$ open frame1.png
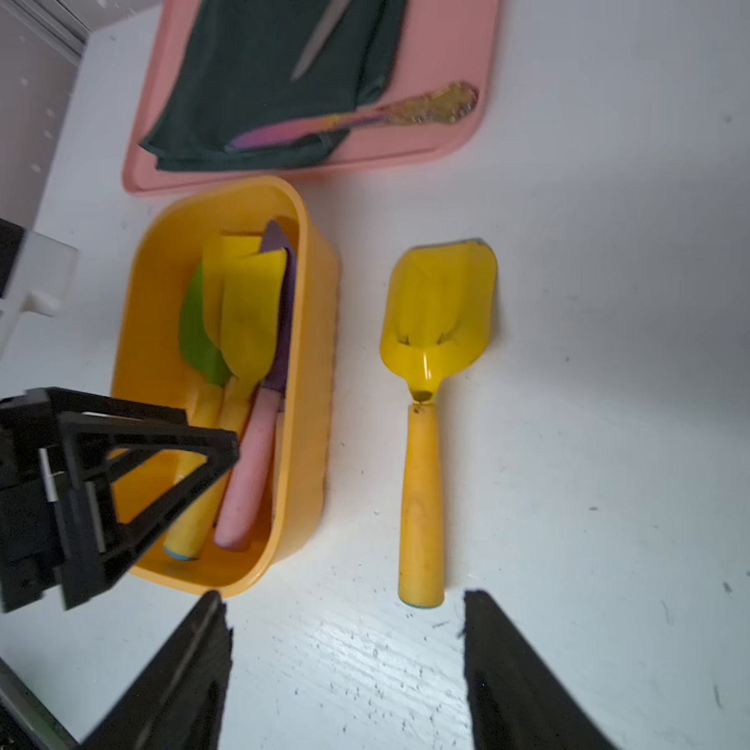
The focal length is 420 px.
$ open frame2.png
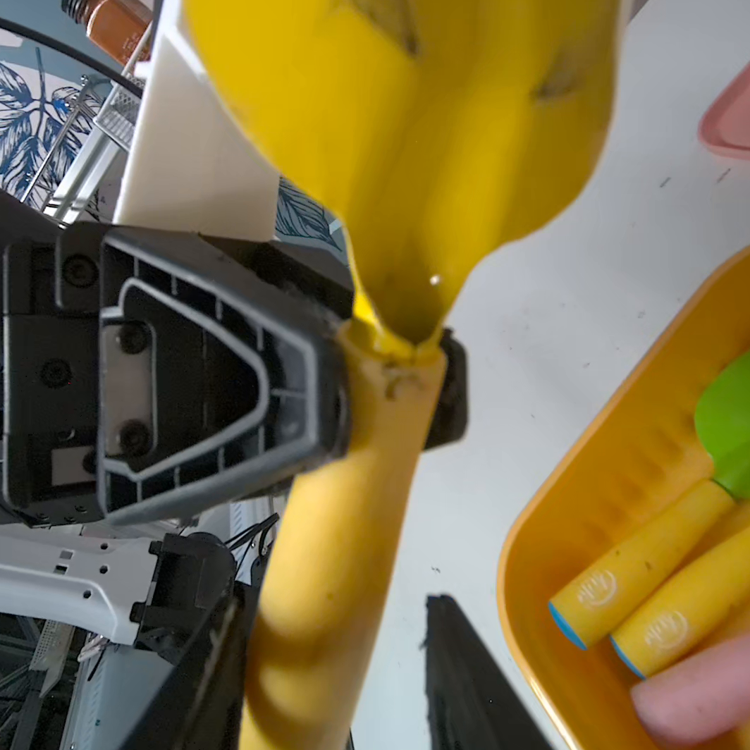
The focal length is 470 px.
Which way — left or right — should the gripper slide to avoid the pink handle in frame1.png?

right

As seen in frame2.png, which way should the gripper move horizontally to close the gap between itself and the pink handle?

right

